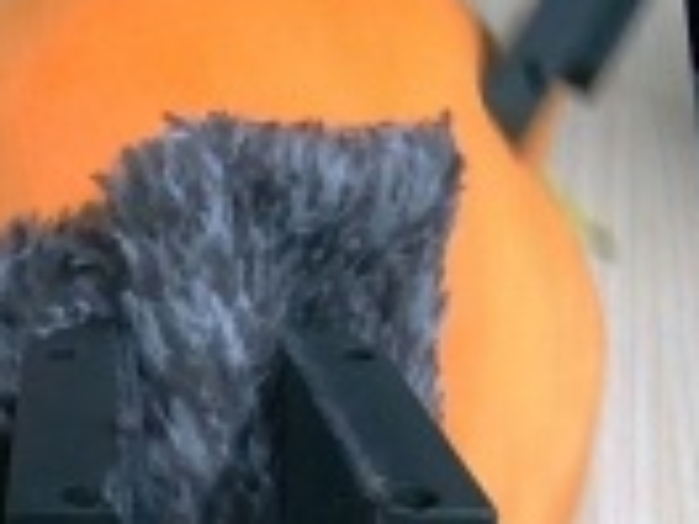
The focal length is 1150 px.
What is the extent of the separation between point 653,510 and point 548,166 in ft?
0.345

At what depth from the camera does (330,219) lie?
103 mm

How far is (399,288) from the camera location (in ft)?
0.351

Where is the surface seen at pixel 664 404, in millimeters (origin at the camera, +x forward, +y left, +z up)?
(289, -71, -34)

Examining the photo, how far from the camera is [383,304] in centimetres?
10.6

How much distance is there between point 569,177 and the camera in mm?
333

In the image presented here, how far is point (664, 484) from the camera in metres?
0.272

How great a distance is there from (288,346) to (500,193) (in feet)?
0.187

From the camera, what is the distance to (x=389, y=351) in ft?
0.343

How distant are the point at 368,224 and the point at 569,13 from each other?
7.9 cm

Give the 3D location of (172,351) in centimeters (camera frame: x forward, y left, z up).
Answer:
(9.3, 1.4, -0.7)

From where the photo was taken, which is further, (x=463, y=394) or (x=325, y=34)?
(x=325, y=34)

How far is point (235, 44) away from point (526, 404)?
55 mm

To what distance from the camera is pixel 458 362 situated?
122mm

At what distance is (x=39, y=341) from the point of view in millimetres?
92

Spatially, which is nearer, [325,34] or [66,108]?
[66,108]

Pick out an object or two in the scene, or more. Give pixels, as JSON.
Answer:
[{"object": "orange plush toy", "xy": [246, 103]}]
